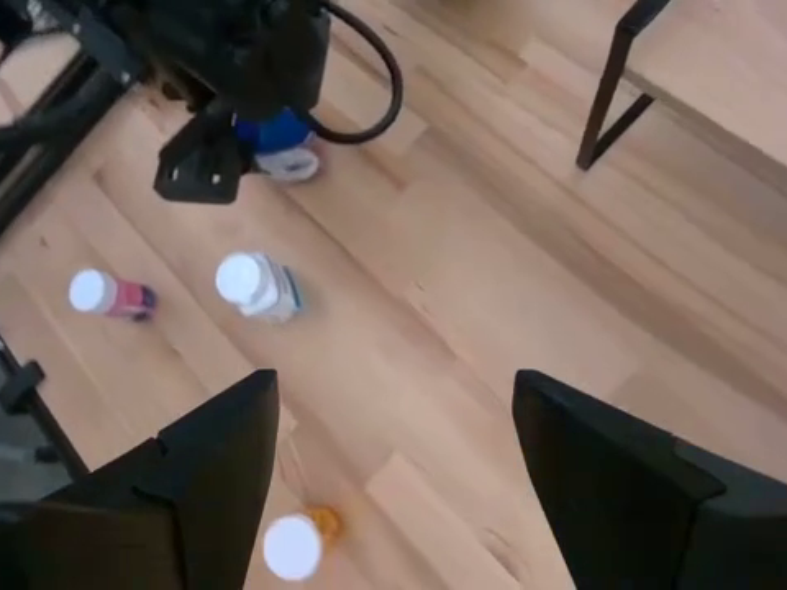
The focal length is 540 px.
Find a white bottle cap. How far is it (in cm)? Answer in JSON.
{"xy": [90, 292], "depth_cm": 46.8}
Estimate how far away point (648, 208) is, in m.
0.42
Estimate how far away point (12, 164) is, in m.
0.61
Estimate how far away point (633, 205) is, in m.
0.43
